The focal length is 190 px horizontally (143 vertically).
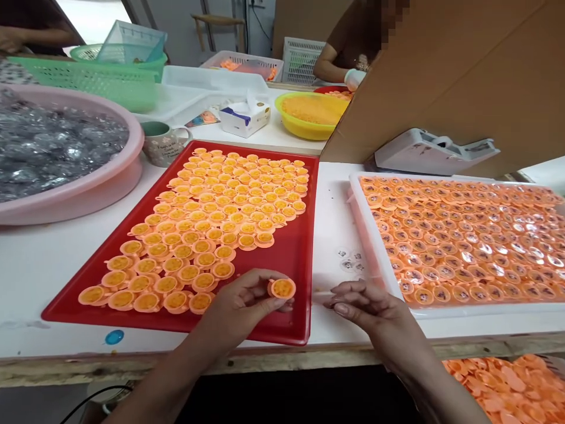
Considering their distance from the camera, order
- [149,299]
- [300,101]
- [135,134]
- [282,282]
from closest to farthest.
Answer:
[282,282] → [149,299] → [135,134] → [300,101]

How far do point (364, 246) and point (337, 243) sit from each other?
5.4cm

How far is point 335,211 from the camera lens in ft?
1.479

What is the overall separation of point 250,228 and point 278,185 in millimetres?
159

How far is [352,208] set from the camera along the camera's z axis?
44.9 centimetres

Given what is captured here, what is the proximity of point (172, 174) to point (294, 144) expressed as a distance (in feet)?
1.252

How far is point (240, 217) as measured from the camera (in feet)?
1.270

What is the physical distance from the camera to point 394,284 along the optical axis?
295mm

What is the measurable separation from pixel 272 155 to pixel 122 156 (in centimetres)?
32.1

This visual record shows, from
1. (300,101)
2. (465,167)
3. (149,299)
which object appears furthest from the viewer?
(300,101)

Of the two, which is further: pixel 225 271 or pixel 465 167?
pixel 465 167

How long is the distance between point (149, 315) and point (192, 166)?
0.389 metres

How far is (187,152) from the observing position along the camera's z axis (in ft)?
1.537

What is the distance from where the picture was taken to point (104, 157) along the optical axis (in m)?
0.352

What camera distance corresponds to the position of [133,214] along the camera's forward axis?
358 millimetres

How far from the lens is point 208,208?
393mm

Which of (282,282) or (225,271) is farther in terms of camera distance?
(225,271)

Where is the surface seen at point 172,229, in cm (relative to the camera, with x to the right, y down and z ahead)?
(-20.9, 4.3, 35.5)

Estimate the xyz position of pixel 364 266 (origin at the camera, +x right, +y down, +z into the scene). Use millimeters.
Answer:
(159, 139, 362)

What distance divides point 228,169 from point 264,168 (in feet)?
0.297

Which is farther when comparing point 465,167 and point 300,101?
point 300,101

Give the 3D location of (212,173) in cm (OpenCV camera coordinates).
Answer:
(-16.9, -12.3, 44.7)

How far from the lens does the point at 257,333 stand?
0.927 ft
